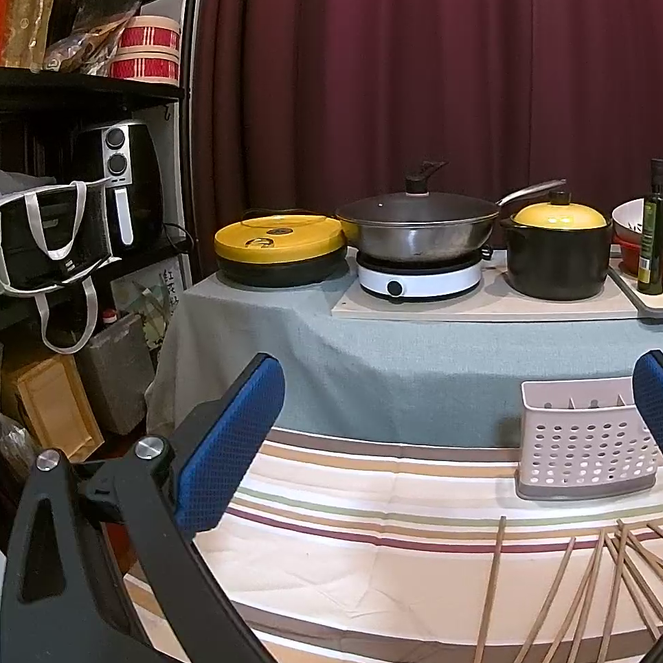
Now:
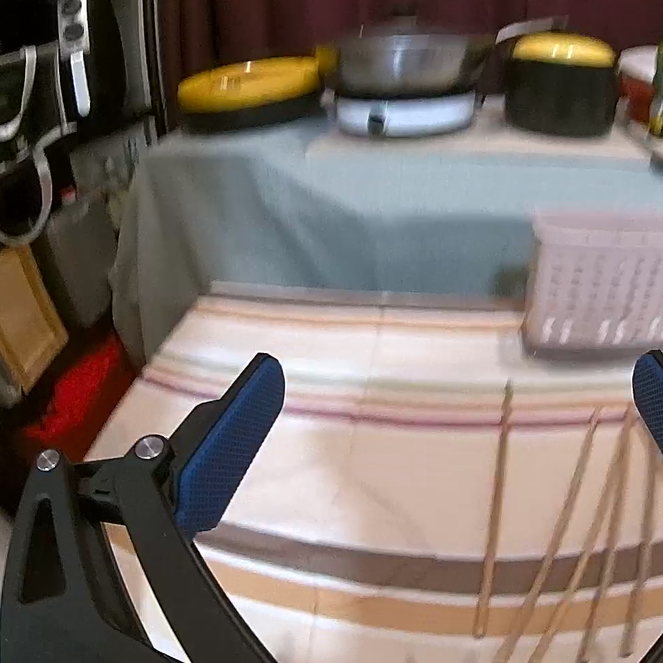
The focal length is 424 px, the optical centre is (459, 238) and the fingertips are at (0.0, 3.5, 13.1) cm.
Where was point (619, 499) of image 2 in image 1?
[587, 603]
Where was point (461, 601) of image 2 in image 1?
out of view
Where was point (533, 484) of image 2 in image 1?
[518, 591]
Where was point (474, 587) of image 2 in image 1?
out of view
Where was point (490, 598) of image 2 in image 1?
out of view
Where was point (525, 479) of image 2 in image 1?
[512, 588]
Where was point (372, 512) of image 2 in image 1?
[390, 611]
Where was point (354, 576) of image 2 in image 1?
[375, 655]
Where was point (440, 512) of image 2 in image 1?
[443, 611]
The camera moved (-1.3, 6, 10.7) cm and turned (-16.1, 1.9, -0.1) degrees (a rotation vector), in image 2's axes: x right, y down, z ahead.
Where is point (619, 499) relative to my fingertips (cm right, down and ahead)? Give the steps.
Same point in image 1: (587, 603)
Lens distortion: too large to triangulate
Estimated depth ≈ 27.5 cm
Right of the camera ≈ 12.8 cm
Down from the camera ≈ 20.8 cm
From the fingertips = (right, down, depth) - fingertips = (12.8, 20.8, 27.5) - (0.0, 3.5, 13.1) = (12.8, 17.3, 14.4) cm
Between the fingers? no
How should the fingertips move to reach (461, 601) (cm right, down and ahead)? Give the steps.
Same point in image 1: out of view, so can't triangulate
Estimated depth ≈ 20.7 cm
Right of the camera ≈ 0.1 cm
Down from the camera ≈ 24.4 cm
From the fingertips = (right, down, depth) - fingertips = (0.1, 24.4, 20.7) - (0.0, 3.5, 13.1) = (0.1, 20.9, 7.6) cm
Between the fingers? no
